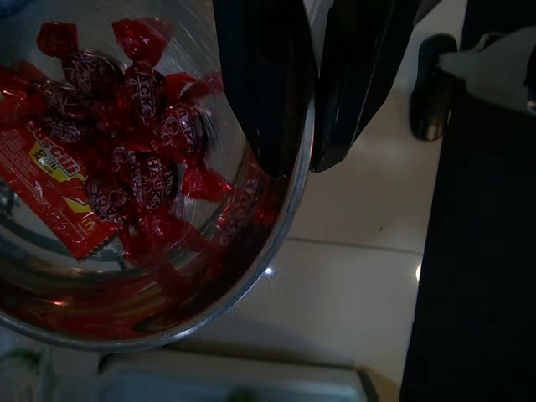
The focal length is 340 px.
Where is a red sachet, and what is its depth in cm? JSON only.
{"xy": [39, 169], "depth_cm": 15.1}
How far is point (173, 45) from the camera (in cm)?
13.6
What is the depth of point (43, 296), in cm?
14.8
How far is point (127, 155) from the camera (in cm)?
15.9
